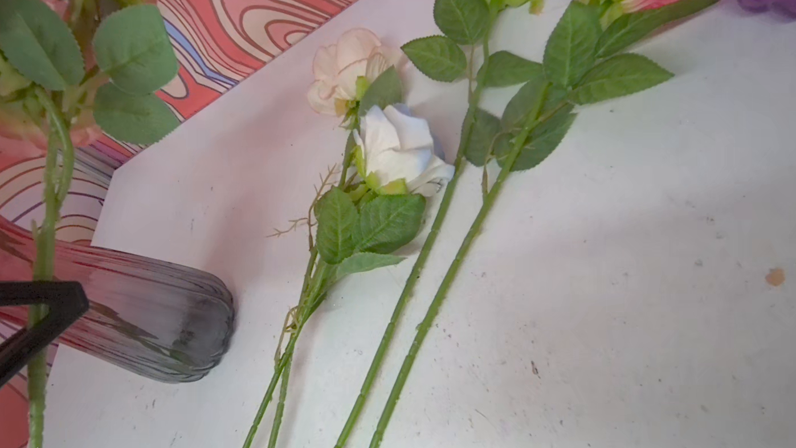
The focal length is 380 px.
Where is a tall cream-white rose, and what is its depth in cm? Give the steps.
Pixel: (400, 165)
Opposite edges: (360, 174), (431, 135)
Apparent size = sqrt((431 - 360)**2 + (174 - 135)**2) = 81 px
Real size ~ 5.6 cm
Distance from the camera = focal length * real size / apparent size = 380 * 5.6 / 81 = 26.3 cm
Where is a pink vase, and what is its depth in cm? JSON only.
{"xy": [157, 324], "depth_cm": 31.0}
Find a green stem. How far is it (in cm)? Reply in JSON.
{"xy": [533, 115], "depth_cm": 25.3}
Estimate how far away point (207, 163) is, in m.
0.518
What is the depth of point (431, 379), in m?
0.243
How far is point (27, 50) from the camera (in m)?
0.171
